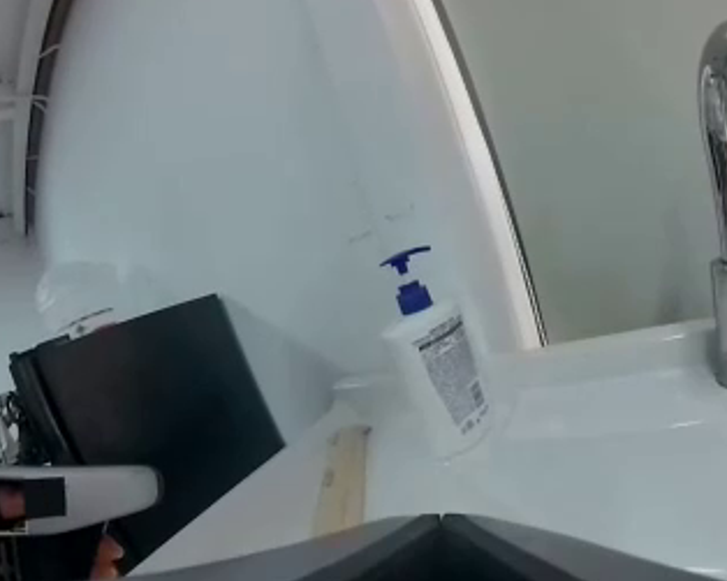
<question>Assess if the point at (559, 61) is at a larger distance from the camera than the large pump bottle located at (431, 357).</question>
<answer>Yep.</answer>
